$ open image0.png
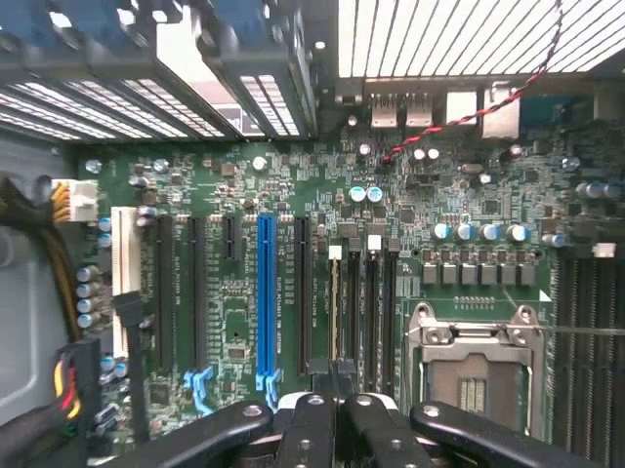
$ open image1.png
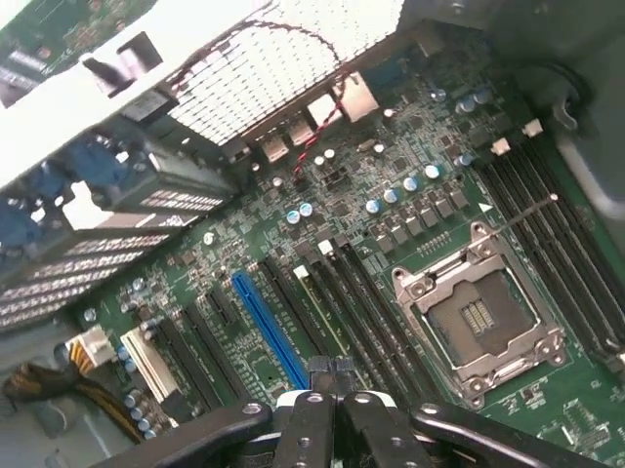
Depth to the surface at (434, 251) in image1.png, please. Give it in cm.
23.9 cm
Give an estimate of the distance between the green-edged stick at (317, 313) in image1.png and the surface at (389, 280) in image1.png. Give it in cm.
5.0 cm
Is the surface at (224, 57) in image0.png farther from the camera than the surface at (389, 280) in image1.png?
nope
